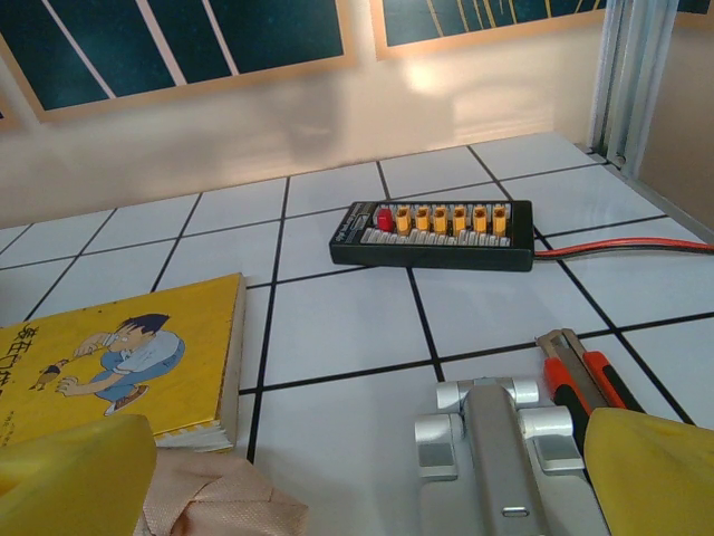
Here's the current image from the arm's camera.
Reading the picture like a line of English text, which of the yellow book at x=111, y=356 or the orange-handled knife at x=586, y=386 would you reach first? the yellow book
Moving the center of a region of interest from the orange-handled knife at x=586, y=386 over to the yellow book at x=111, y=356, is the horizontal move to the right or left? left
If they were exactly equal in size, which would fill less of the frame: the black gadget at x=434, y=235 or the orange-handled knife at x=586, y=386? the black gadget
If I rotate the picture 270 degrees clockwise, is the gripper above or below the black gadget at x=434, y=235? below
